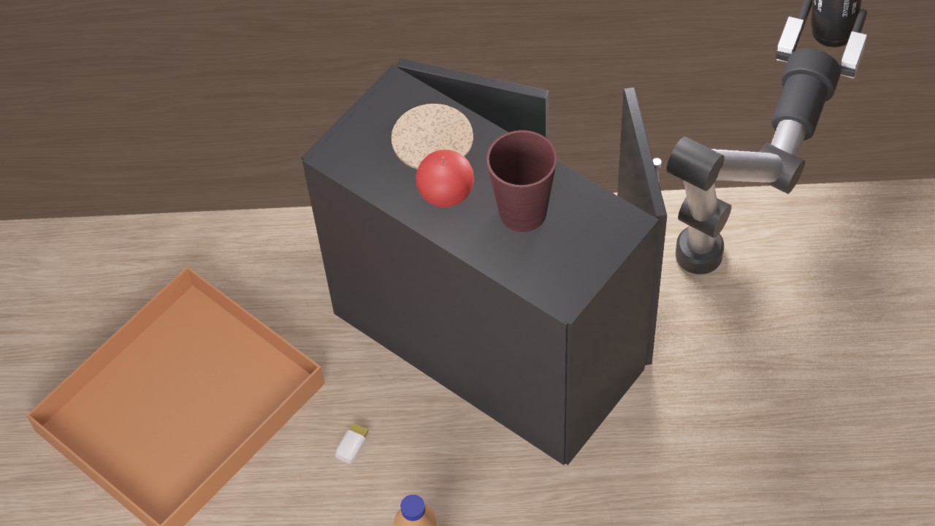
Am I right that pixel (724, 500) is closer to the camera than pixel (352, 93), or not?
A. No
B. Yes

B. Yes

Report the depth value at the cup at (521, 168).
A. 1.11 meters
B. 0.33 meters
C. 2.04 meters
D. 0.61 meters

C. 2.04 meters

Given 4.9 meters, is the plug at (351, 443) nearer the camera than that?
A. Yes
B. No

A. Yes

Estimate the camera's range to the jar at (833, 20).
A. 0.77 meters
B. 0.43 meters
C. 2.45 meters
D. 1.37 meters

C. 2.45 meters

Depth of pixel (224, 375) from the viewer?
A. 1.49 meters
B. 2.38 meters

B. 2.38 meters

